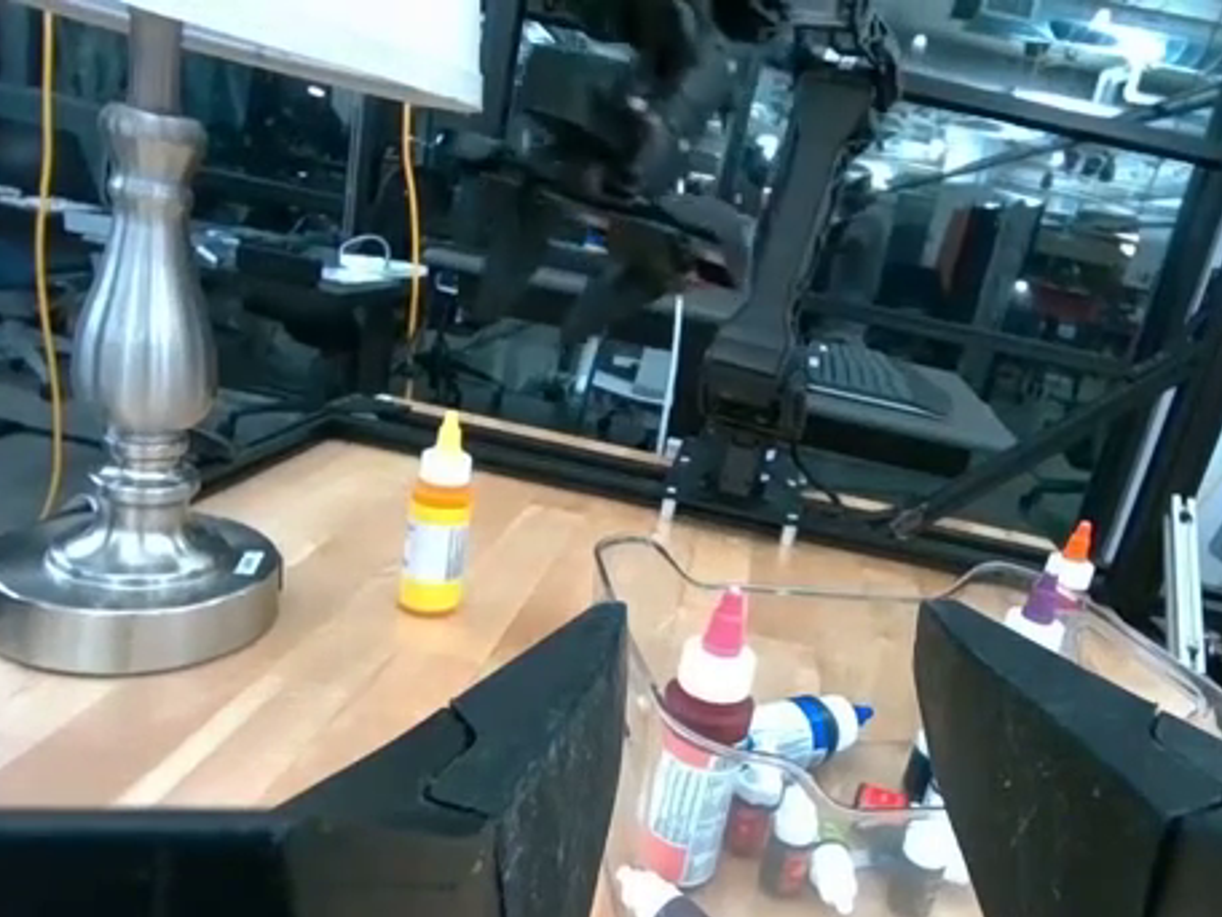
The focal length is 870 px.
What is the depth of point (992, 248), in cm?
360.0
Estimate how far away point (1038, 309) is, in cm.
362.5
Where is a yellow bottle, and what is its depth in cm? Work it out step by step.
Location: (440, 500)
Edge pixels: (428, 616), (450, 410)
Span in pixels = √((450 - 428)² + (616 - 410)²) = 207 px
True span ≈ 12.0 cm
Depth = focal length · true span / span in pixels = 870 · 12.0 / 207 = 50.4 cm
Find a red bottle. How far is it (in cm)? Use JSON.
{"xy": [708, 695], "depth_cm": 30.1}
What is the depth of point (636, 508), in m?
0.758
